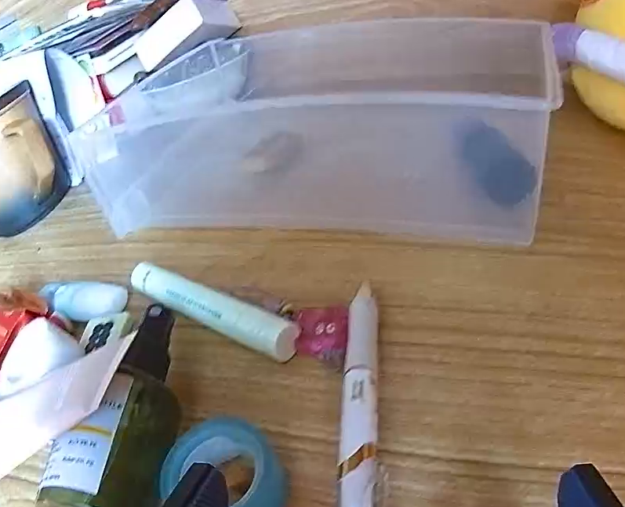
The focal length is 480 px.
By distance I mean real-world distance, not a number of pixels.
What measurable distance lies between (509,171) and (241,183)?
131mm

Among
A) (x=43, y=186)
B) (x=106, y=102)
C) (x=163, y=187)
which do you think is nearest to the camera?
(x=163, y=187)

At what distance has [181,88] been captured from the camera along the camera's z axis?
0.346 meters

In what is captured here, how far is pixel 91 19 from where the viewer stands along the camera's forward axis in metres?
0.370

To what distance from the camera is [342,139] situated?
0.207 m

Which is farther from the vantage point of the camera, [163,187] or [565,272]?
[163,187]

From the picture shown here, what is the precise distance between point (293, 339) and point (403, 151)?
0.090m

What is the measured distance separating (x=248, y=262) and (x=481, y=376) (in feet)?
0.434

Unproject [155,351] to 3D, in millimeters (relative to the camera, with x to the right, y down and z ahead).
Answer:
(-59, 34, 172)

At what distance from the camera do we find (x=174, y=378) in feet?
0.642

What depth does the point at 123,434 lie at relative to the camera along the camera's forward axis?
133 millimetres

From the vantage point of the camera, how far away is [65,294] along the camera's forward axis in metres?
0.246

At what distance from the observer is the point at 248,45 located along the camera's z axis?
1.179ft

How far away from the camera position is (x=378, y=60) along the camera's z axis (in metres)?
0.331

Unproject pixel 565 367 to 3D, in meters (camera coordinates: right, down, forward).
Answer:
(0.090, 0.039, 0.153)

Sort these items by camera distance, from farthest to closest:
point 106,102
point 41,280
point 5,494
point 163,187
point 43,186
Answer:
point 106,102 > point 43,186 > point 41,280 > point 163,187 > point 5,494

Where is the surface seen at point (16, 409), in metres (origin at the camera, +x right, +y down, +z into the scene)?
(-0.110, 0.049, 0.146)

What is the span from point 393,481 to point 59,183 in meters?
0.386

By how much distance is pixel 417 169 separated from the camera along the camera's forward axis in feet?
0.671

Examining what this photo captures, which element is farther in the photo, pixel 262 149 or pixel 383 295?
pixel 262 149

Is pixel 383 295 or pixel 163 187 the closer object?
pixel 383 295

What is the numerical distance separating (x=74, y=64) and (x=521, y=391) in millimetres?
429

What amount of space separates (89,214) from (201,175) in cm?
15.7
